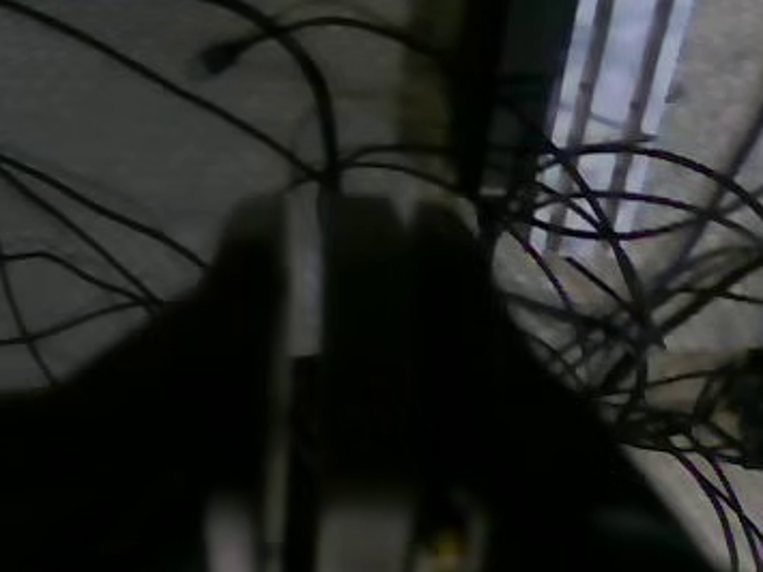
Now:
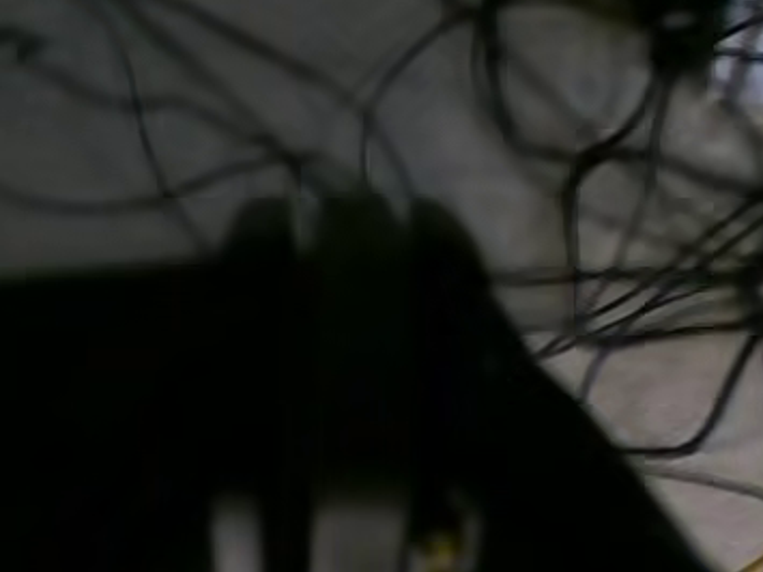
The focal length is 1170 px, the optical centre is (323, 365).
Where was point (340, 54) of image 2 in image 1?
[195, 213]
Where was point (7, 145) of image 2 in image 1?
out of view
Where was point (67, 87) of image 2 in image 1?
out of view
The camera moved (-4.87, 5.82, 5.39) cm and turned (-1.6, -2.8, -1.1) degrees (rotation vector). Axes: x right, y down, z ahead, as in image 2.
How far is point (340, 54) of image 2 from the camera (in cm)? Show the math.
Match in image 1: (195, 213)
Lens distortion: small
Corrected for the turn = (195, 213) rotated by (1.6, 2.8, 1.1) degrees = (255, 178)
Shift in y = 178 − 54 = 124 px
Pixels from centre = 178 − 365 = -187 px
Depth = (focal length × move down − pixels from centre × move ahead) ÷ shift = (1170 × 5.82 − (-187) × 5.39) ÷ 124 = (6809.4 − (-1007.93)) ÷ 124 = 7817.33 ÷ 124 = 63.0 cm
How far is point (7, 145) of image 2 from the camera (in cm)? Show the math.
Match in image 1: out of view, so can't triangulate
Depth ≈ 69.1 cm
